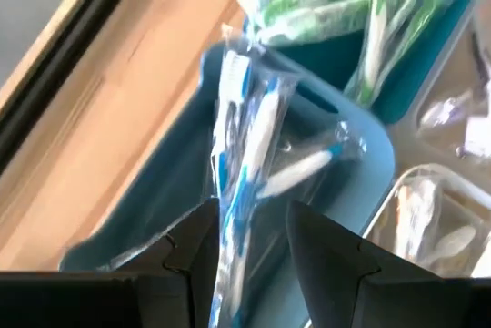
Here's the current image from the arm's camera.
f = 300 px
1. Relative to my gripper, is the blue-grey bin at pixel (376,164) on the left or the right? Answer in JSON.
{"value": "right"}
2. What distance separates the blue-grey bin at pixel (376,164) from the camera (cm)? Round it. Answer in JSON.
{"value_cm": 19}
